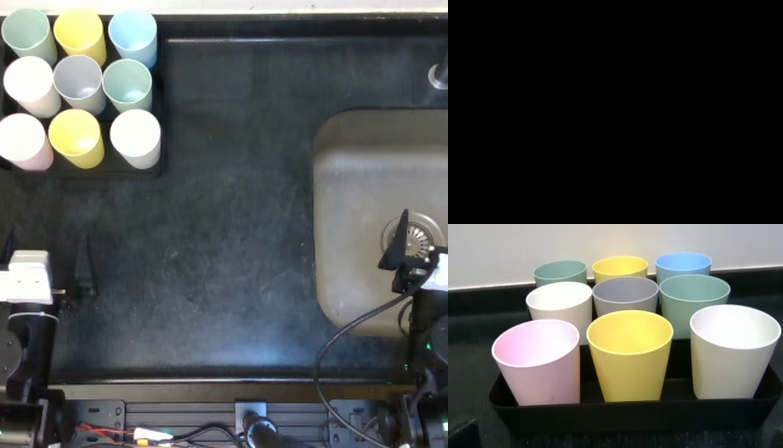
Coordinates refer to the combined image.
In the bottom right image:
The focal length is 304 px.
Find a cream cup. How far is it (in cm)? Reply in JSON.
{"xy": [735, 349], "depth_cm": 22.6}
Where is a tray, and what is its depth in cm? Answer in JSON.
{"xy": [633, 413], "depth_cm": 26.3}
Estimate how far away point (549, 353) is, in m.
0.291
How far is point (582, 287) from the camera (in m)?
0.361
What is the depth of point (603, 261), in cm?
41.6
